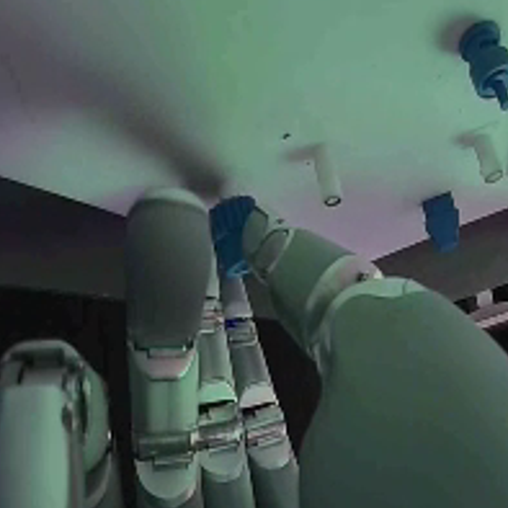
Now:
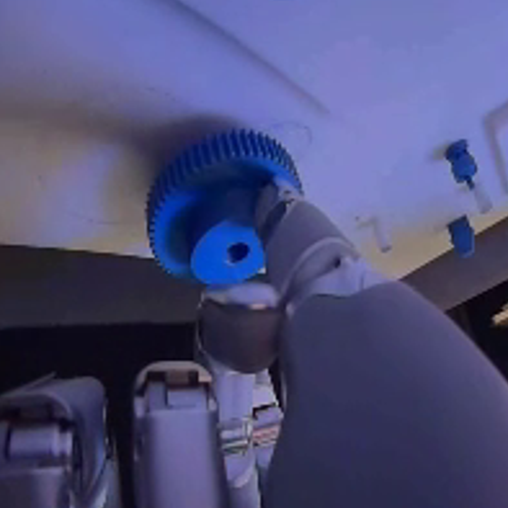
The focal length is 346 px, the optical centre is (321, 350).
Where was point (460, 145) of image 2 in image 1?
[492, 29]
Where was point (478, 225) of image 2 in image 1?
[466, 211]
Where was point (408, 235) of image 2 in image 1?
[369, 200]
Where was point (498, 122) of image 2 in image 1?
out of view
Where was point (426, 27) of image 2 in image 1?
out of view
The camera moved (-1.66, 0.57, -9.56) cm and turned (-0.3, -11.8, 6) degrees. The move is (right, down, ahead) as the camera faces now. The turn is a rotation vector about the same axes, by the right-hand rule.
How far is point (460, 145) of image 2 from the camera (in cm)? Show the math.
Match in image 1: (492, 29)
Lens distortion: too large to triangulate
Depth by eye ≈ 16.1 cm
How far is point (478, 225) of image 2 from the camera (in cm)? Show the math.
Match in image 1: (466, 211)
Lens distortion: too large to triangulate
Depth by eye ≈ 28.6 cm
